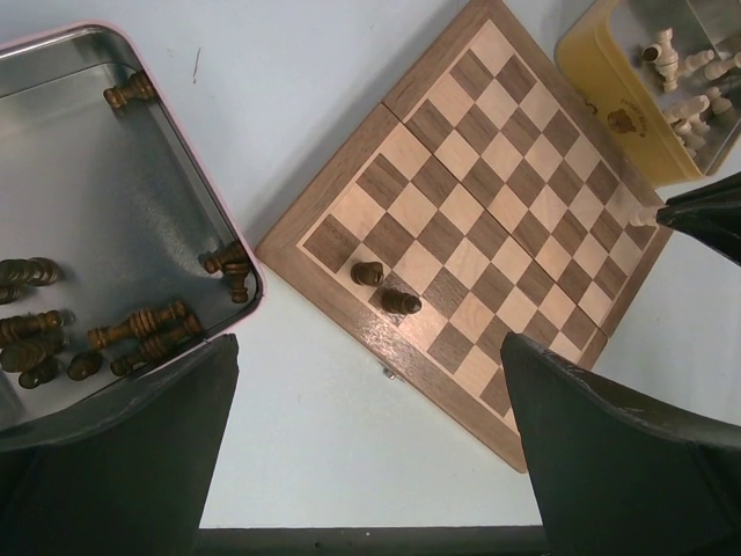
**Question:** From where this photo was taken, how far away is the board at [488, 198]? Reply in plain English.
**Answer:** The image puts the board at [488, 198] at a depth of 0.357m.

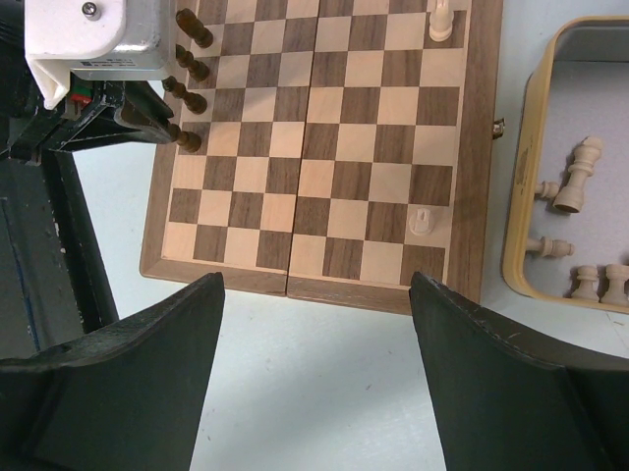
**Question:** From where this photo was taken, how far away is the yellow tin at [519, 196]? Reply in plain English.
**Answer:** The image puts the yellow tin at [519, 196] at a depth of 0.262m.

